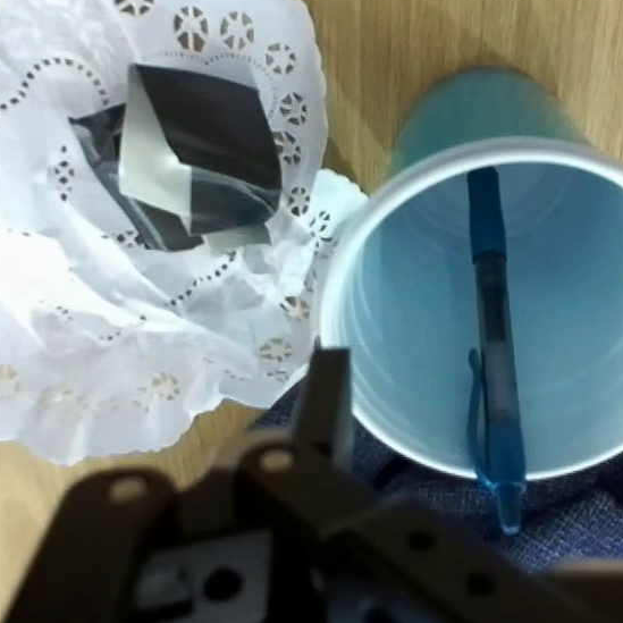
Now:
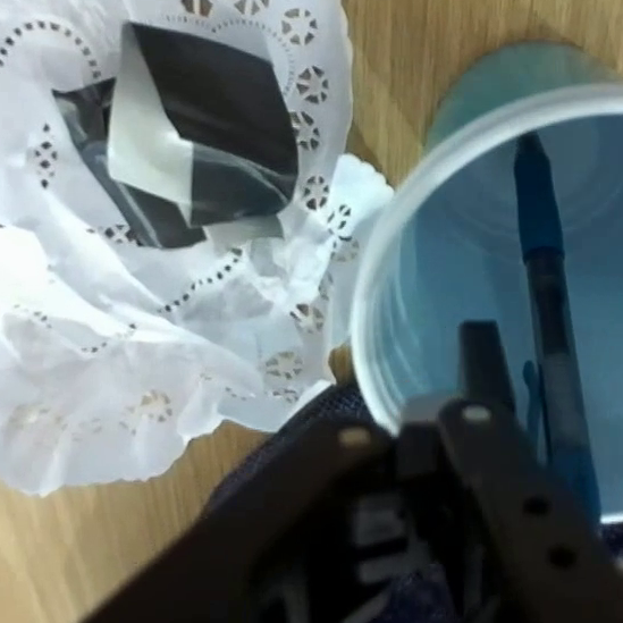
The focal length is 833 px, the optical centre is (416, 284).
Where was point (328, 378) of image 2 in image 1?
[310, 363]
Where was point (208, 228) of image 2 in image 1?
[205, 236]
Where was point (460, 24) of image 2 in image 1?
[420, 53]
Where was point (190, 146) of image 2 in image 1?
[188, 170]
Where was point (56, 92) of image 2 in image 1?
[71, 119]
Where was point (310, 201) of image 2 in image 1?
[294, 208]
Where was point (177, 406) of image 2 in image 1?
[183, 386]
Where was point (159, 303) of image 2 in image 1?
[165, 298]
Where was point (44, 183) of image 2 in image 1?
[63, 196]
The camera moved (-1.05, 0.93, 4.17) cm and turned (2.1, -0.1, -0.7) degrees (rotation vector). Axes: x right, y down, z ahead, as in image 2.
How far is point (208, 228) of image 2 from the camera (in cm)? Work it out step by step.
Same point in image 1: (205, 236)
Lens distortion: small
Without the rotation = (205, 236) rotated by (-2.1, 0.1, 0.7) degrees = (207, 264)
Disparity in y = 264 − 228 = 36 px
Pixels from centre = 264 − 284 = -20 px
Depth = (focal length × move down − pixels from centre × move ahead) ÷ disparity = (833 × 0.93 − (-20) × 4.17) ÷ 36 = (774.69 − (-83.4)) ÷ 36 = 858.09 ÷ 36 = 23.8 cm
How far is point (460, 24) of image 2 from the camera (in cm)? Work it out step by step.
Same point in image 1: (420, 53)
Lens distortion: small
Without the rotation = (420, 53) rotated by (-2.1, 0.1, 0.7) degrees = (424, 86)
Disparity in y = 86 − 24 = 62 px
Pixels from centre = 86 − 284 = -198 px
Depth = (focal length × move down − pixels from centre × move ahead) ÷ disparity = (833 × 0.93 − (-198) × 4.17) ÷ 62 = (774.69 − (-825.66)) ÷ 62 = 1600.35 ÷ 62 = 25.8 cm
